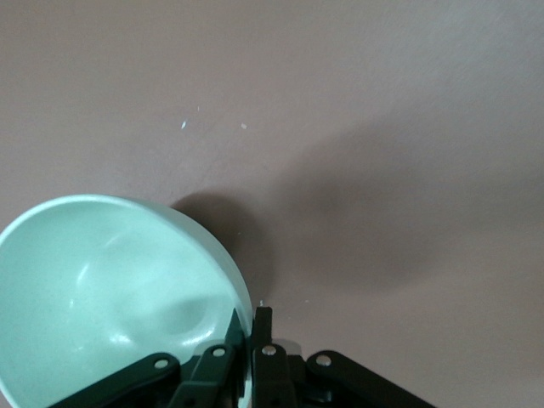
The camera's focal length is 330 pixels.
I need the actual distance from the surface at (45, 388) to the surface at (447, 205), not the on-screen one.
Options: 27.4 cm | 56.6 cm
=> 27.4 cm
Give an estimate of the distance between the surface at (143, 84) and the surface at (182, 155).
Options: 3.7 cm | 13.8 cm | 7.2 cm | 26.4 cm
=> 7.2 cm
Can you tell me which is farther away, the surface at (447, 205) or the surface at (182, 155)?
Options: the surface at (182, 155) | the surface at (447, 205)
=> the surface at (182, 155)
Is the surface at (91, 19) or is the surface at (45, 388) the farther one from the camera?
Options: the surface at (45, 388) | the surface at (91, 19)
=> the surface at (91, 19)
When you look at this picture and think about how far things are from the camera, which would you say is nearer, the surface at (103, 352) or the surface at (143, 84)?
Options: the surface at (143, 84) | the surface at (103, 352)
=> the surface at (103, 352)
